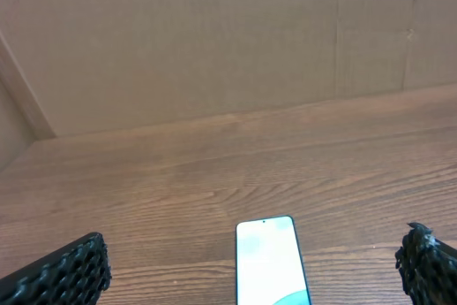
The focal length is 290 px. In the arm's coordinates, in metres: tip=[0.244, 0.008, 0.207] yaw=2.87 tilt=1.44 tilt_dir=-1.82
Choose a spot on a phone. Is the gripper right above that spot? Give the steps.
Phone: at (272, 284)
Spot straight below the gripper: below the image
Gap right in the image ≈ 0.001 m
Gap up in the image ≈ 0.108 m
Image right, in the arm's axes = (cos(yaw), sin(yaw)) = (cos(2.87), sin(2.87)) = (-0.963, 0.268)
Image up, in the arm's axes = (-sin(yaw), cos(yaw)) = (-0.268, -0.963)
Move = gap right × image right + gap up × image up = 0.001 × (-0.963, 0.268) + 0.108 × (-0.268, -0.963) = (-0.030, -0.104) m
New position = tip + move = (0.244, 0.008) + (-0.030, -0.104) = (0.214, -0.096) m
Distance to move = √((-0.030)² + (-0.104)²) = 0.108 m
Lined up (within 0.02 m)? 0.108 ≥ 0.02, so no
